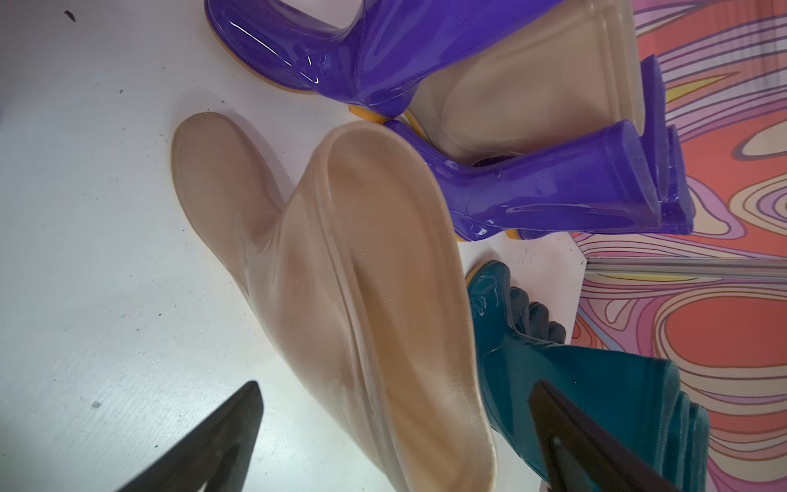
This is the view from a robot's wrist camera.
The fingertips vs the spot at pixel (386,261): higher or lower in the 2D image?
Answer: Lower.
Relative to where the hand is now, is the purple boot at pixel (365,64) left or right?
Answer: Left.
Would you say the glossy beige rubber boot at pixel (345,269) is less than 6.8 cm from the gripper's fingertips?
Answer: Yes.
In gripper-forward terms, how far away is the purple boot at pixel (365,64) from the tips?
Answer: 25.5 cm.
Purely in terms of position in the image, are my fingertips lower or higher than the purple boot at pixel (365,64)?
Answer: Lower.
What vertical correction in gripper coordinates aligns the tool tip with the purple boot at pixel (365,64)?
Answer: Up by 11.2 cm.
